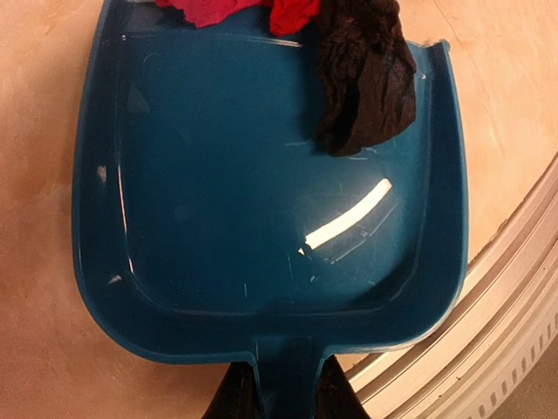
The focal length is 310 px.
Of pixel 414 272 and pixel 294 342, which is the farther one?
pixel 414 272

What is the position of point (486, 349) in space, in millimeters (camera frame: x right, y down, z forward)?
(115, 78, 133)

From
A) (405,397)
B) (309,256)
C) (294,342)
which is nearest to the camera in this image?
(294,342)

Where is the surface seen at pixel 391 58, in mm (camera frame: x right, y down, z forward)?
(34, -47, 83)

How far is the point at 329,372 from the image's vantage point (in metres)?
0.07

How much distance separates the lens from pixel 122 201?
86 mm

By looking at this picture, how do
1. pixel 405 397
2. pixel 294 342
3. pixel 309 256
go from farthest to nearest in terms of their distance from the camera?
1. pixel 405 397
2. pixel 309 256
3. pixel 294 342

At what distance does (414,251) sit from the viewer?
0.10m

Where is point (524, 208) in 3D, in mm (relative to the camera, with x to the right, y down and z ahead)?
(133, -1, 130)

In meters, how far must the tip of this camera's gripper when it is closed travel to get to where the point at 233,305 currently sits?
0.03

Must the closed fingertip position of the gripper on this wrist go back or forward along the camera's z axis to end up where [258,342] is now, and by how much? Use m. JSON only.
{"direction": "back", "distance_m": 0.022}

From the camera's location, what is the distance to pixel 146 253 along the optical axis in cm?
8.9

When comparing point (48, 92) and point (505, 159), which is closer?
point (48, 92)

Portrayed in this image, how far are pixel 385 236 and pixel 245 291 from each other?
5.2 cm

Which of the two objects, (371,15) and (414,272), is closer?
(371,15)

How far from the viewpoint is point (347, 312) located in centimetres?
10.0

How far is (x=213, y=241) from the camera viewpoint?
93 millimetres

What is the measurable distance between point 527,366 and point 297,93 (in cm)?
23.2

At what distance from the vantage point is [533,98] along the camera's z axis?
127mm

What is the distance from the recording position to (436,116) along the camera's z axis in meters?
0.10

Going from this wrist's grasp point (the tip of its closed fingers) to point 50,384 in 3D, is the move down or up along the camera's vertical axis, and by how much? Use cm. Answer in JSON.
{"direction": "down", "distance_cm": 2.0}

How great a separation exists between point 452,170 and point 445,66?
0.139 feet

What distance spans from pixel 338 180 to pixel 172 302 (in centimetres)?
6.7

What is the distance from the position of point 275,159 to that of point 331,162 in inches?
0.74

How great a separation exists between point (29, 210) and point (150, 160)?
0.162 feet

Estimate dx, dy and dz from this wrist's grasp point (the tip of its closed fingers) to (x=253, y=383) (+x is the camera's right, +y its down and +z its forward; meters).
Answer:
(-0.008, -0.006, -0.024)

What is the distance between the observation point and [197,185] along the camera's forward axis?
0.298 ft
